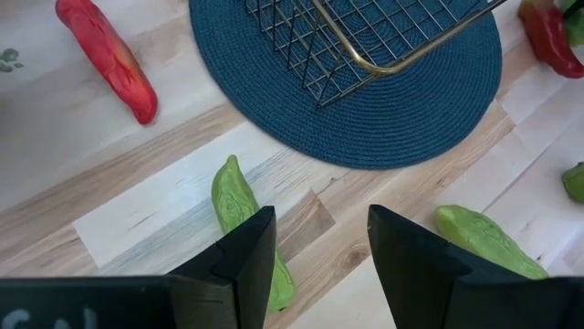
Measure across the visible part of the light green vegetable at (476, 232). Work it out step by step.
Physical span ≈ 10.5 cm
Edge pixels: (435, 212), (538, 264)
Apparent span = √((538 − 435)² + (264 − 212)²) = 115 px
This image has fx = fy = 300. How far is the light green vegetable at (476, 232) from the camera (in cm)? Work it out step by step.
Depth = focal length × physical span ÷ apparent span = 300 × 10.5 ÷ 115 = 27.4 cm
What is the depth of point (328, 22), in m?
0.194
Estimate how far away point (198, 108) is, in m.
0.285
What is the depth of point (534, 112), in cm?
37.1
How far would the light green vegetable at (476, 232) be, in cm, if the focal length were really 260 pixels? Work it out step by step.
Depth = focal length × physical span ÷ apparent span = 260 × 10.5 ÷ 115 = 23.7 cm
